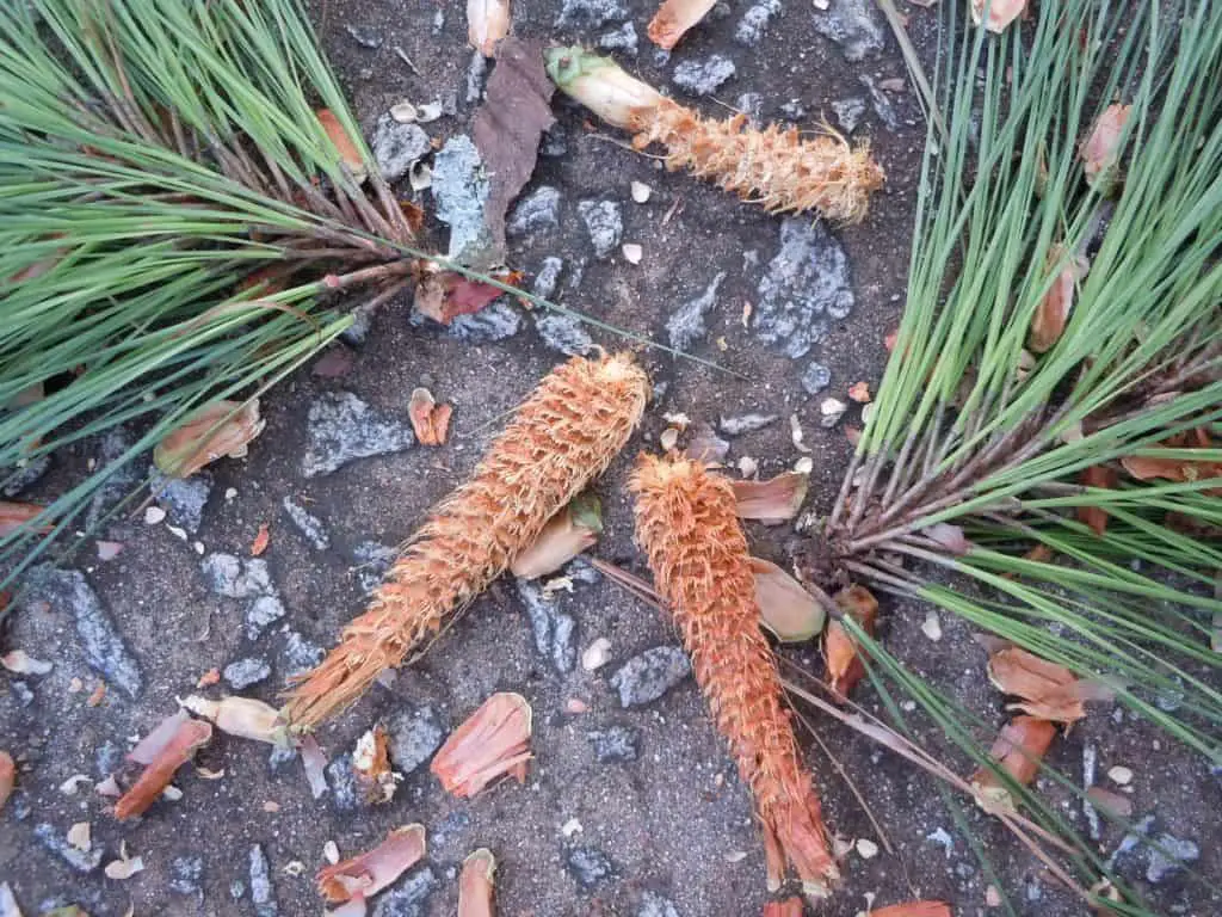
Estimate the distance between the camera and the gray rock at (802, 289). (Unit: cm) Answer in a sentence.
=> From the viewpoint of this photo, the gray rock at (802, 289) is 37.0 centimetres away.
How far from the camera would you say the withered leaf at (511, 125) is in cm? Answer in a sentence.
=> Seen from the camera, the withered leaf at (511, 125) lies at a depth of 36.7 centimetres.
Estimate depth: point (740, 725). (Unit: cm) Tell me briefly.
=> Along the camera's viewing axis, point (740, 725) is 33.2 centimetres out.
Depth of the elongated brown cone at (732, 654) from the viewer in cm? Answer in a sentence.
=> Measured from the camera, the elongated brown cone at (732, 654) is 33.3 centimetres away.
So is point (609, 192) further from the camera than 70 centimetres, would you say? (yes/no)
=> No
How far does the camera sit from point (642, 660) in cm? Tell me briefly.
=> Point (642, 660) lies at roughly 35.9 centimetres from the camera.
